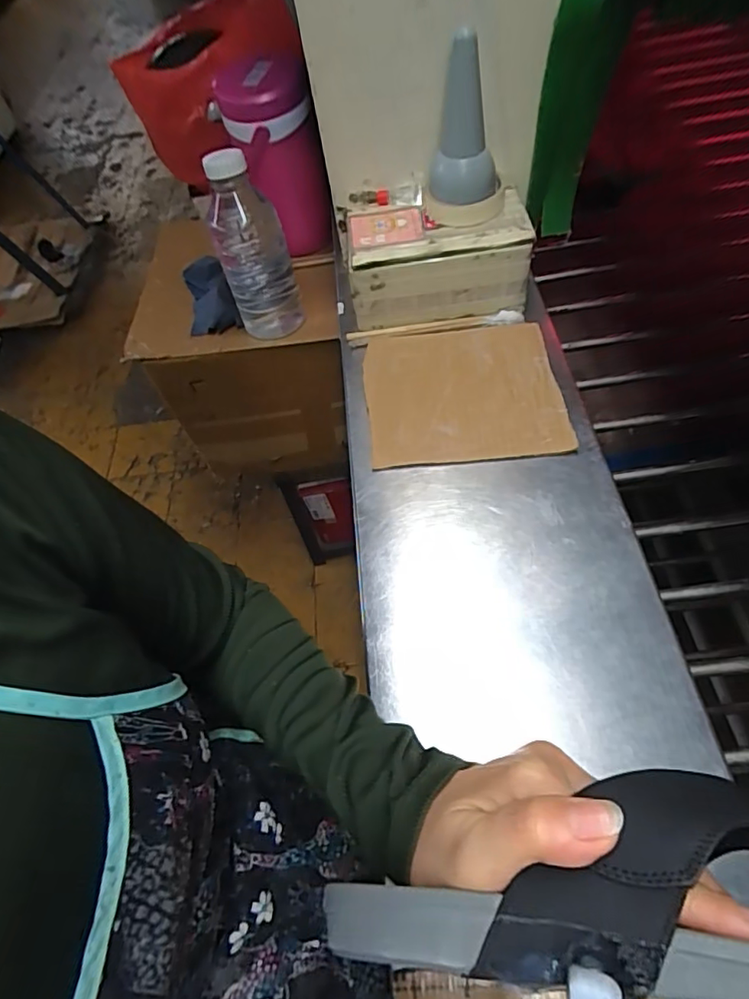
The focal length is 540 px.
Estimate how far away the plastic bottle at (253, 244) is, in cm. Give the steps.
Edge pixels: (218, 149), (281, 339)
Actual size ≈ 25.5 cm
Apparent size = √((281 - 218)² + (339 - 149)²) = 200 px
Distance = focal length × actual size / apparent size = 540 × 25.5 / 200 = 68.8 cm
